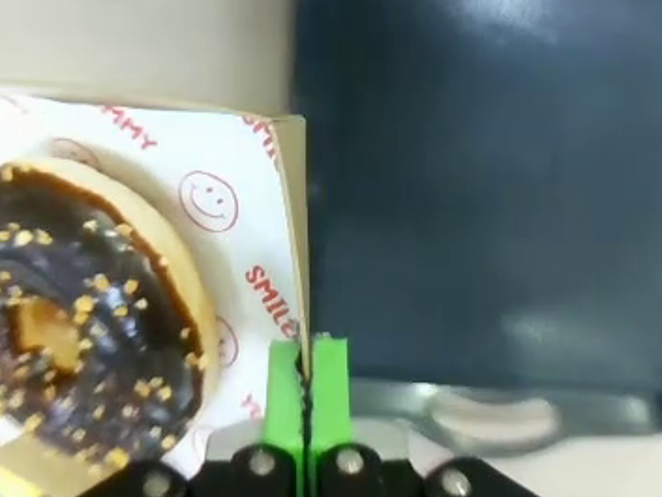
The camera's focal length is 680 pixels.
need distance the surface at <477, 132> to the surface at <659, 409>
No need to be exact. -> 24 centimetres
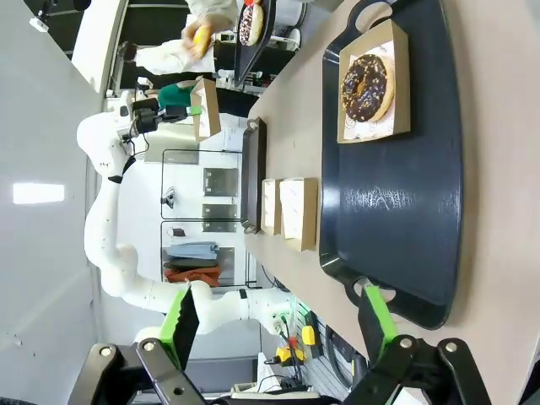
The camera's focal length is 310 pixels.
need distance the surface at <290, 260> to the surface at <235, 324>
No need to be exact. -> 397 centimetres
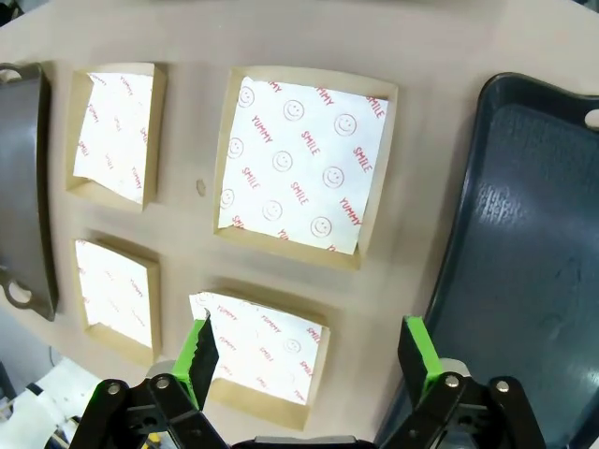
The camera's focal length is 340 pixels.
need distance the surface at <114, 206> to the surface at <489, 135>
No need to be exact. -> 36 centimetres
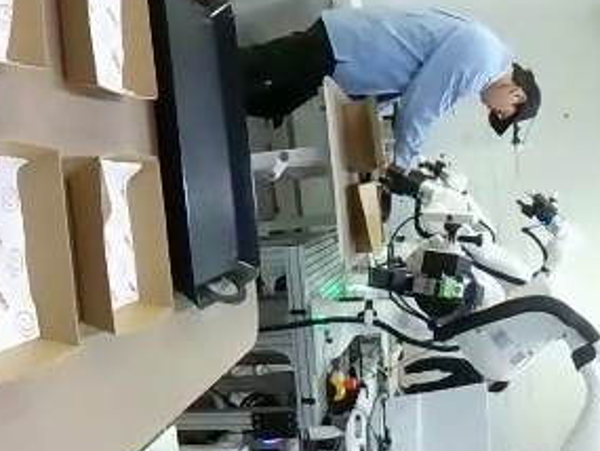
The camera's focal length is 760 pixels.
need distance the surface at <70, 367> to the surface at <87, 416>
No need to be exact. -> 5 centimetres
